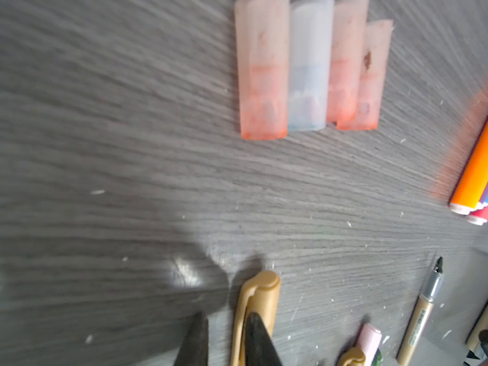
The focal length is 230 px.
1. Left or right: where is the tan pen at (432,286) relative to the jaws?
right
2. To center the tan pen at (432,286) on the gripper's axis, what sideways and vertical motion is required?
20.0 centimetres to the right, 8.3 centimetres down
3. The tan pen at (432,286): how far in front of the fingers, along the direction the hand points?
9.6 centimetres
